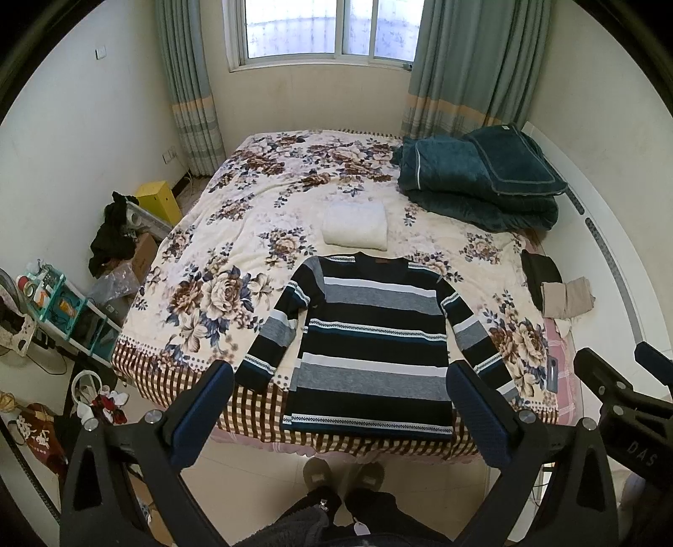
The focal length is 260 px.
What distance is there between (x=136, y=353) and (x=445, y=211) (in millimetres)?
1413

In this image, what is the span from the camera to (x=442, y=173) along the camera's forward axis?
3.282ft

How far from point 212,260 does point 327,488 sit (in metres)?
1.033

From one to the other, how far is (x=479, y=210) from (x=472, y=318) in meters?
0.530

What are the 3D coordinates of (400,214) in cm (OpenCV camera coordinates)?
(27.8, -30.8, 109.5)

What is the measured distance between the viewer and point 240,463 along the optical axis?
36.07 inches

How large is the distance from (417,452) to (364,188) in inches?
43.85

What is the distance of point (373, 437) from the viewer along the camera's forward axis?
608mm

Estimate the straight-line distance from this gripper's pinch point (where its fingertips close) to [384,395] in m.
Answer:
0.625

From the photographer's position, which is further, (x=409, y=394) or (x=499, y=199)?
(x=499, y=199)

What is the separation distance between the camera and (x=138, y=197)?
4.593 ft

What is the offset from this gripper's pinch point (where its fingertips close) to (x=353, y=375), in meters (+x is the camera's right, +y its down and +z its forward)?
(0.047, 0.226, 0.577)

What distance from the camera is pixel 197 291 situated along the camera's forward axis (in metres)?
0.846

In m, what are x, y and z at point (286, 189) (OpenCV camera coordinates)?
(-0.245, -0.457, 1.171)

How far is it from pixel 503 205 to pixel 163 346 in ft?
4.818

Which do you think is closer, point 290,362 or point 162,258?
point 290,362

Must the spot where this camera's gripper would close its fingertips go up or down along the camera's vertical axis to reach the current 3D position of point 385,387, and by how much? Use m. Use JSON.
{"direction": "down", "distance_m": 0.260}

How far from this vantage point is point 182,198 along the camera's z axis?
6.454ft

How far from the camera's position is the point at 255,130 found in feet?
5.963

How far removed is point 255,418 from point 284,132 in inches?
66.58

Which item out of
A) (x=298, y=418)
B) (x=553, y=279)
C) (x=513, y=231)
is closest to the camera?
(x=298, y=418)

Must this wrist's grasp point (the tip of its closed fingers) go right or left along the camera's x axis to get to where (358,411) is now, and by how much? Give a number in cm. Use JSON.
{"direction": "right", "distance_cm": 5.7}

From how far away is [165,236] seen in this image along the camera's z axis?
154.5 centimetres

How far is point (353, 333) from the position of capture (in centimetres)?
78.3

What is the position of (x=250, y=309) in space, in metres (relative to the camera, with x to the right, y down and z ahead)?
(-0.284, 0.084, 0.813)

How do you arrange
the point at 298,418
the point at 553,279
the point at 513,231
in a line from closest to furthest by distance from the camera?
the point at 298,418
the point at 553,279
the point at 513,231

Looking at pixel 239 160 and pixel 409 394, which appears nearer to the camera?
pixel 409 394
